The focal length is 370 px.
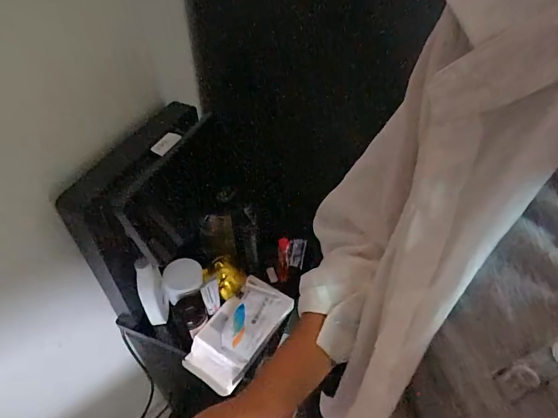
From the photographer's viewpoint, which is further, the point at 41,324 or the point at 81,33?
the point at 41,324

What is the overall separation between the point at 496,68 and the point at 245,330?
59.4 centimetres

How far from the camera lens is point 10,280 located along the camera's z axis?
608mm

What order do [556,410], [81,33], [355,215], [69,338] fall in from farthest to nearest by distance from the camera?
[69,338] → [81,33] → [355,215] → [556,410]

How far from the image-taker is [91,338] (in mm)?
735

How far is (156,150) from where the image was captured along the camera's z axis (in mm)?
610

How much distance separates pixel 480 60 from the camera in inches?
7.38

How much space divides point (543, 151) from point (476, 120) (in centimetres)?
3.6

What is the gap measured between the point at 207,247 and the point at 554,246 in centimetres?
66.2

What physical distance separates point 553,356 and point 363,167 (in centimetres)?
22.8

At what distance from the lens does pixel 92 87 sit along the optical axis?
691 mm

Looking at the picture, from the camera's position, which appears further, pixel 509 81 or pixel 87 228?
pixel 87 228

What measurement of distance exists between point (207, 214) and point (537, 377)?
0.618m

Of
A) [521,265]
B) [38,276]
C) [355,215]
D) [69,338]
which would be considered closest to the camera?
[521,265]

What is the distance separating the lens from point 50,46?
594 mm

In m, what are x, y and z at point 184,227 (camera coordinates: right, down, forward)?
(-0.185, 0.036, 0.728)

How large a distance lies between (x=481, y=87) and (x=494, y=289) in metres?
0.108

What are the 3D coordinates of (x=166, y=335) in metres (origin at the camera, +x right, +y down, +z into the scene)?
(-0.225, 0.253, 0.741)

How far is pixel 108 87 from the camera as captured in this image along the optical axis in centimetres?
68.9

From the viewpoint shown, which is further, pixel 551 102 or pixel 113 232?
pixel 113 232

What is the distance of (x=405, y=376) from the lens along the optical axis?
255mm

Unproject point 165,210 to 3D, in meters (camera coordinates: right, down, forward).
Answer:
(-0.213, 0.003, 0.694)

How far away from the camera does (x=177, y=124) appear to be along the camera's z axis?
2.173ft
